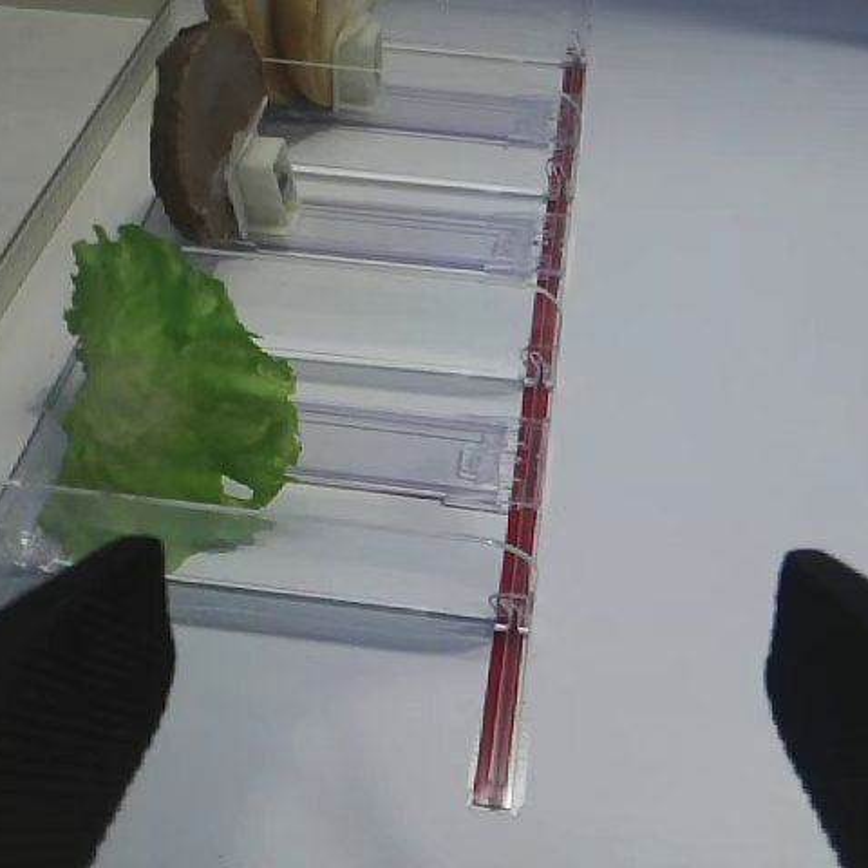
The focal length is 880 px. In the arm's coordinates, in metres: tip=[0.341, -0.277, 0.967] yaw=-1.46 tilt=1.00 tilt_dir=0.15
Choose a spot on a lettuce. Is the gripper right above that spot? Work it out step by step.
Lettuce: pixel (183, 407)
Where the gripper would land: (512, 828)
Error right in the image ≈ -0.101 m
Error up in the image ≈ 0.113 m
Image right, in the arm's axes = (cos(yaw), sin(yaw)) = (cos(-1.46), sin(-1.46)) = (0.111, -0.994)
Image up, in the arm's axes = (-sin(yaw), cos(yaw)) = (0.994, 0.111)
Move = error right · image right + error up · image up = -0.101 · (0.111, -0.994) + 0.113 · (0.994, 0.111) = (0.101, 0.113) m
Goal = tip + move = (0.341, -0.277) + (0.101, 0.113) = (0.442, -0.164) m
Distance to move = √(0.101² + 0.113²) = 0.152 m
Lined up (within 0.02 m)? 0.152 ≥ 0.02, so no
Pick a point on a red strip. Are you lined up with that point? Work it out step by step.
Red strip: pixel (509, 646)
Where the gripper would land: (512, 828)
Error right in the image ≈ 0.000 m
Error up in the image ≈ 0.055 m
Image right, in the arm's axes = (cos(yaw), sin(yaw)) = (cos(-1.46), sin(-1.46)) = (0.111, -0.994)
Image up, in the arm's axes = (-sin(yaw), cos(yaw)) = (0.994, 0.111)
Move = error right · image right + error up · image up = 0.000 · (0.111, -0.994) + 0.055 · (0.994, 0.111) = (0.055, 0.006) m
Goal = tip + move = (0.341, -0.277) + (0.055, 0.006) = (0.396, -0.271) m
Distance to move = √(0.055² + 0.006²) = 0.055 m
Lined up (within 0.02 m)? 0.055 ≥ 0.02, so no
